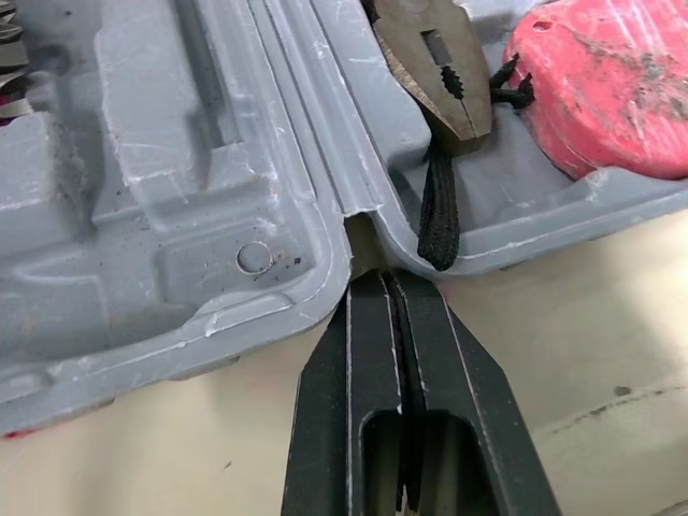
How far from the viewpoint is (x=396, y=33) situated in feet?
0.351

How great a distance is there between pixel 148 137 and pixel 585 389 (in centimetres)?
11.4

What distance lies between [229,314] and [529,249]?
6.1cm

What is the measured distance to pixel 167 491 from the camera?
0.084 m

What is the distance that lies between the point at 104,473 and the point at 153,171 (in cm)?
6.2

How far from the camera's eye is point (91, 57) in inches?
4.42

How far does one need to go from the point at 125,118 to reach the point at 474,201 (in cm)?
8.3

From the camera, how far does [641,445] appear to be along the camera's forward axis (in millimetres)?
93

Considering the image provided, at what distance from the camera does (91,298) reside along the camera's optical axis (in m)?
0.091

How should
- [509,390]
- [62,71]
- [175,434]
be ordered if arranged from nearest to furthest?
[509,390]
[175,434]
[62,71]

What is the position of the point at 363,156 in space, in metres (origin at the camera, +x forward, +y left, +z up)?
(0.093, -0.004, 0.022)

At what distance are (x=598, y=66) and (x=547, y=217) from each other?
45 millimetres

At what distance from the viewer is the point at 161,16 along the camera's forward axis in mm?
104

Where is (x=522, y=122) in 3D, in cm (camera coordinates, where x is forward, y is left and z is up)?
(11.3, -4.8, 3.6)

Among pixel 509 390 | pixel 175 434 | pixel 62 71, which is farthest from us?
pixel 62 71

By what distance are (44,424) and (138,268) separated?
0.035 meters

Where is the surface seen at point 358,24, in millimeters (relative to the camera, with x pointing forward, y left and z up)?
(107, -3, 59)

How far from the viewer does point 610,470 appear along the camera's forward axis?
91mm

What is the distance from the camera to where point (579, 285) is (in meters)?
0.106

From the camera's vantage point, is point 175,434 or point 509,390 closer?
point 509,390

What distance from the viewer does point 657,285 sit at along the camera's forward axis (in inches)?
4.23

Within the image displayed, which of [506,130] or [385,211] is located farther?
[506,130]
